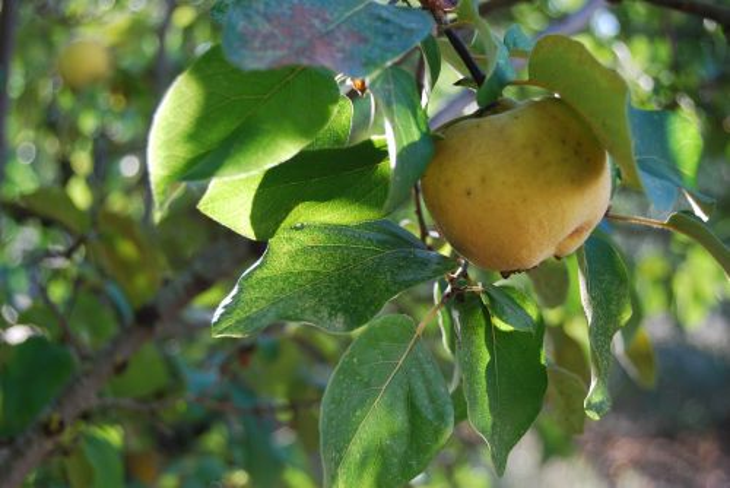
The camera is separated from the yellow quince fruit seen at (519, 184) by 60 cm.
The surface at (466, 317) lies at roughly 67 cm from the camera.
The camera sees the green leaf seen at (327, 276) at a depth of 65 cm.
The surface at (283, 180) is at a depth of 65 cm.
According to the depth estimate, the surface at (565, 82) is 59 cm from the camera.
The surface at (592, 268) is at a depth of 66 cm.
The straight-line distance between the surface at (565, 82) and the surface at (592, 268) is 11 cm.
